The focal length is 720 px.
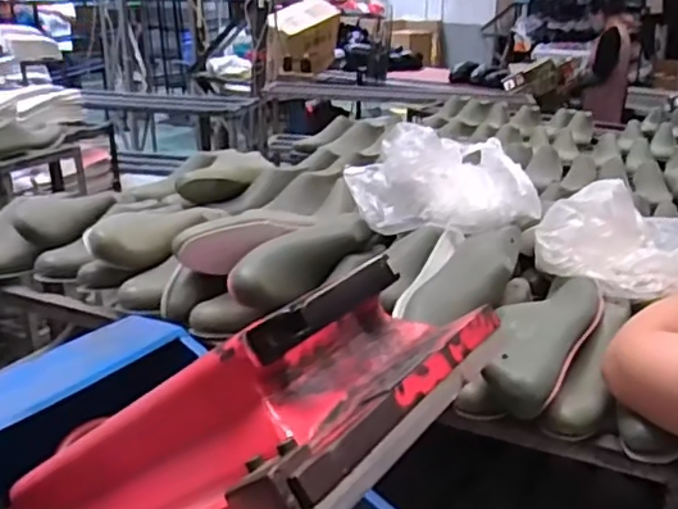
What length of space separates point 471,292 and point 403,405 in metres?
0.37

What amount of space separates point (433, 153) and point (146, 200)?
59.5 centimetres

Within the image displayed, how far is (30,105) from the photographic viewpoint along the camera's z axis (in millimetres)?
2452

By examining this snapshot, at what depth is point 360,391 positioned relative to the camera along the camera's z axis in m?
0.53

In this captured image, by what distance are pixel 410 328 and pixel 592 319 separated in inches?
13.50

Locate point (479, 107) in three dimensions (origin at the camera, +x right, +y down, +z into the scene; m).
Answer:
(0.491, -0.511, 2.463)

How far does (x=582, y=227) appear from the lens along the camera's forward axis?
0.94m

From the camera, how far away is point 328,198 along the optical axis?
1.39 metres

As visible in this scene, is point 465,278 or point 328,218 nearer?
point 465,278

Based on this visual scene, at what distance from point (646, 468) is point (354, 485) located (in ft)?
1.47

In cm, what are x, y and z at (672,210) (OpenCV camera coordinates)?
(66.3, -8.6, 138.3)

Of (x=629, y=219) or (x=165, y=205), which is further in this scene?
(x=165, y=205)

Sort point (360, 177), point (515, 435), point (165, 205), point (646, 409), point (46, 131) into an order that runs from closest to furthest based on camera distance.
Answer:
point (646, 409)
point (515, 435)
point (360, 177)
point (165, 205)
point (46, 131)

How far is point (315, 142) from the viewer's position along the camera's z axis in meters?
2.01

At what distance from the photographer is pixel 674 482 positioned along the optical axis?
74.8 cm

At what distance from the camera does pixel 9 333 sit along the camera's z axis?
2.12 meters

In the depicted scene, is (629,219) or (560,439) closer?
(560,439)

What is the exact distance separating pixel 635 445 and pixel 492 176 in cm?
43.8

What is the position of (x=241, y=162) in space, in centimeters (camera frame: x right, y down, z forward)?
(-19.1, -18.3, 144.7)

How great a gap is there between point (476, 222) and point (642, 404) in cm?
34.9

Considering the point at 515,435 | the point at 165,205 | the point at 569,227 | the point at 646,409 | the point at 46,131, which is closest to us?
the point at 646,409

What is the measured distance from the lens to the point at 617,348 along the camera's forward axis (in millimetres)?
763

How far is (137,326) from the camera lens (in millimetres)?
978
